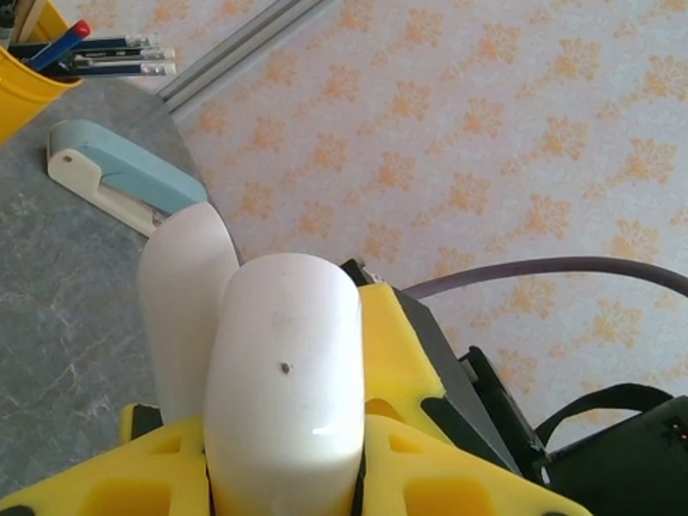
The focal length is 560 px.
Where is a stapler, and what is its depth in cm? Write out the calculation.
Pixel: (120, 178)
Edges: (103, 209), (139, 147)
Apparent size = sqrt((139 - 103)**2 + (209 - 147)**2) = 72 px
Physical size ~ 6.4 cm
Distance from the camera = focal length * physical size / apparent size = 560 * 6.4 / 72 = 49.8 cm
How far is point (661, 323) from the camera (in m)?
0.603
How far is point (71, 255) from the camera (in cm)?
42.4
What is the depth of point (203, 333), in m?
0.100
